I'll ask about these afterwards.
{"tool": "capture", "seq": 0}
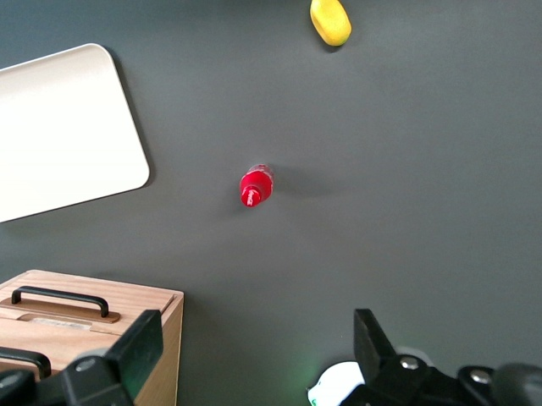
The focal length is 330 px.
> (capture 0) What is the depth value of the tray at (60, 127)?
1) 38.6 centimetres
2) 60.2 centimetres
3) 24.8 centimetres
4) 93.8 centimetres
2
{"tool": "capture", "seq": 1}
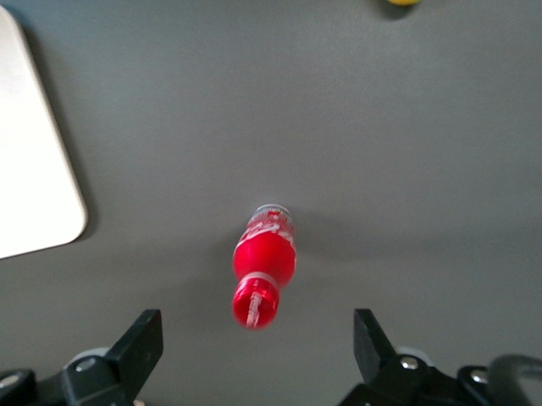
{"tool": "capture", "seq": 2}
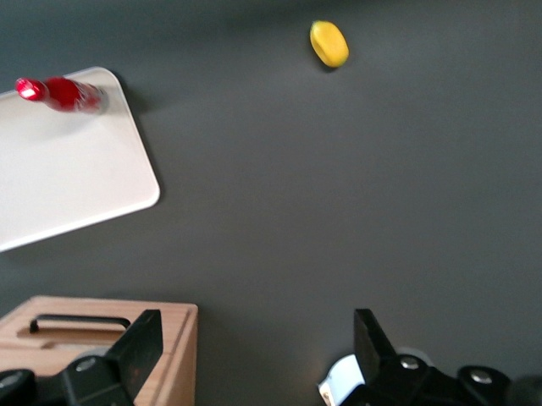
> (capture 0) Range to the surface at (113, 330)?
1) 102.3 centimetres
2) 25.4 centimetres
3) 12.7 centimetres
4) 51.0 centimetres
4
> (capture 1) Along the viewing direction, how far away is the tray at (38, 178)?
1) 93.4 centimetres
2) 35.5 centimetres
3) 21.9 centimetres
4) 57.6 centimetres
2
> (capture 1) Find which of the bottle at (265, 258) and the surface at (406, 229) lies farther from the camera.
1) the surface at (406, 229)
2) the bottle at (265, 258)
1
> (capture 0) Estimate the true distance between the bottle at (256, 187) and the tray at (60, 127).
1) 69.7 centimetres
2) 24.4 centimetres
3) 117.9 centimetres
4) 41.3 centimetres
4
